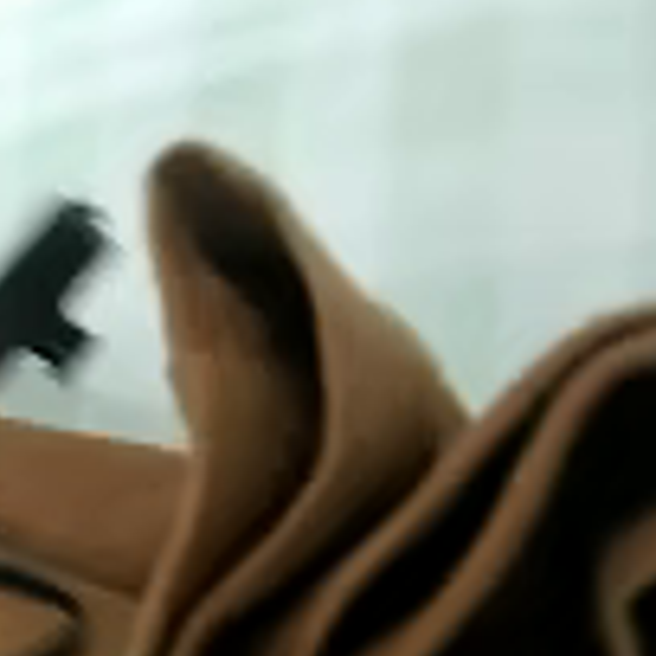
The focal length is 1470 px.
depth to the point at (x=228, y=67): 50.5 cm.
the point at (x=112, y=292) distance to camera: 51.1 cm.
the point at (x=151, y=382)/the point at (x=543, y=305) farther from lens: The point at (x=151, y=382).
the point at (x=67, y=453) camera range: 48.6 cm.
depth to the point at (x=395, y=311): 45.2 cm.
